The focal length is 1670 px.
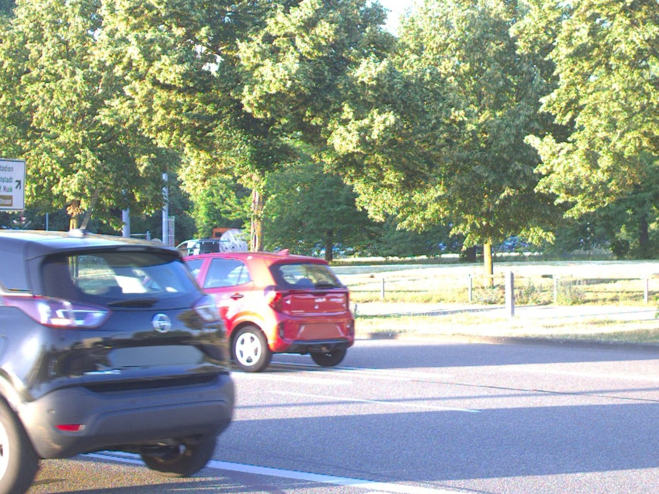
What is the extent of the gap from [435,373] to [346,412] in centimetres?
507

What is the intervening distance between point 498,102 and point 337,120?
250 inches

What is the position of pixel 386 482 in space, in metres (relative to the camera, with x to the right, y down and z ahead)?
(0.37, 1.51, 10.73)

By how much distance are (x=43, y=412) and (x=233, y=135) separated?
26.0m

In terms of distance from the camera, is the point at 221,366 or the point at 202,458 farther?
the point at 202,458

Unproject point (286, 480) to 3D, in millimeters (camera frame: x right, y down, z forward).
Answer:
(-278, 1513, 10887)

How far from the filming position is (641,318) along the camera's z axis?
31.8m

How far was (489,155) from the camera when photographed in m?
38.4

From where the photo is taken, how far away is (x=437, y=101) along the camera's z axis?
3312 cm

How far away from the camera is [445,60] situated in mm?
38841

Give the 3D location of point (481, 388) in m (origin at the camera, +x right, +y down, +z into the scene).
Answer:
(1.66, 1.54, 18.14)

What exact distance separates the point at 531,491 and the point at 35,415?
3.10m

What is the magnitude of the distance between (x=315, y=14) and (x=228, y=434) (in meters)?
23.1

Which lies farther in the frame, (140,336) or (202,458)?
(202,458)

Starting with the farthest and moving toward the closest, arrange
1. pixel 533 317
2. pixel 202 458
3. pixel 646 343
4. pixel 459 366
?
1. pixel 533 317
2. pixel 646 343
3. pixel 459 366
4. pixel 202 458

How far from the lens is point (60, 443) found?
947 centimetres

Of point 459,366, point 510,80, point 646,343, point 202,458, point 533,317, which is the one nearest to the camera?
point 202,458

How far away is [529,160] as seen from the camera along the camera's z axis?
124ft

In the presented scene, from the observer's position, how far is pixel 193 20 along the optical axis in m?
32.5

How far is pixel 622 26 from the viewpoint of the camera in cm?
2622

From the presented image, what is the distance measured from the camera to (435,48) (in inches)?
1544

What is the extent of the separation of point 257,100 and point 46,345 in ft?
74.5

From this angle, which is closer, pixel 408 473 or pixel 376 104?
pixel 408 473
